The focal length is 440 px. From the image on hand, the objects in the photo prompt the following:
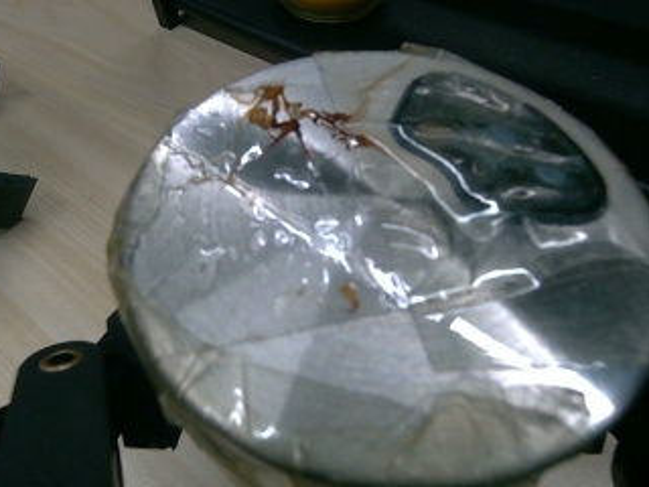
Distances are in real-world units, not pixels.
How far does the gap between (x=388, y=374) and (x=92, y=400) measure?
44 mm

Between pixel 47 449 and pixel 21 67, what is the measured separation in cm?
33.9

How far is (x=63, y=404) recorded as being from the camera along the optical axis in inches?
2.50

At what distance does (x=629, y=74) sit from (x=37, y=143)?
1.139 feet

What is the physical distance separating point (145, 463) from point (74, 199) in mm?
141

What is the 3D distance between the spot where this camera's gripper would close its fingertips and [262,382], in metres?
0.054

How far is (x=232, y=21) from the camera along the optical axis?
28.7cm

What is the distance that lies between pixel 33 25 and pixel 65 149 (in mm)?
165

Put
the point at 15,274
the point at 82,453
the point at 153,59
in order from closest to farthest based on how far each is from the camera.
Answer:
1. the point at 82,453
2. the point at 15,274
3. the point at 153,59

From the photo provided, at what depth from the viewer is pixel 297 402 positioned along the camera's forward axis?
6.1 centimetres

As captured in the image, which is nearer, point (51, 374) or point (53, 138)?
point (51, 374)

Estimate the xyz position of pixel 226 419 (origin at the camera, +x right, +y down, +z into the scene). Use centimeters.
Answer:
(-1.3, 2.4, 5.9)

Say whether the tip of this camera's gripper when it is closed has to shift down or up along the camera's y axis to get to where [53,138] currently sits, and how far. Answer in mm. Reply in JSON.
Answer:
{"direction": "up", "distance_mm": 69}

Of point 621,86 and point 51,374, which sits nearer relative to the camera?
point 51,374

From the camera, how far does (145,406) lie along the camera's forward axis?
78mm

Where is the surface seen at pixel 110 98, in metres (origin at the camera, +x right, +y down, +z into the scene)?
(-0.141, -0.095, 0.283)

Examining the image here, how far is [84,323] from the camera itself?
0.615ft

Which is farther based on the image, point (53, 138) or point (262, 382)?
point (53, 138)

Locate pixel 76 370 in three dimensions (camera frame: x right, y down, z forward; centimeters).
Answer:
(-4.1, 2.1, 7.1)

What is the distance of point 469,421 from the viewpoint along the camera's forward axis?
59mm

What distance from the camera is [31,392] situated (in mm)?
65

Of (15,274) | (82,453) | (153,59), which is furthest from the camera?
(153,59)

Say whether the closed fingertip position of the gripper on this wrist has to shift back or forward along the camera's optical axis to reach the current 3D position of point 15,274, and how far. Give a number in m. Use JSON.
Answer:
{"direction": "forward", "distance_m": 0.088}

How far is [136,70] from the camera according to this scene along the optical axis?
301mm

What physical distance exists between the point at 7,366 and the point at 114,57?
0.228m

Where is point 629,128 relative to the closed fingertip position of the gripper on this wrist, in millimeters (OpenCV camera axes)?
(153, -66, 120)

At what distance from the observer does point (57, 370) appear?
7.1 cm
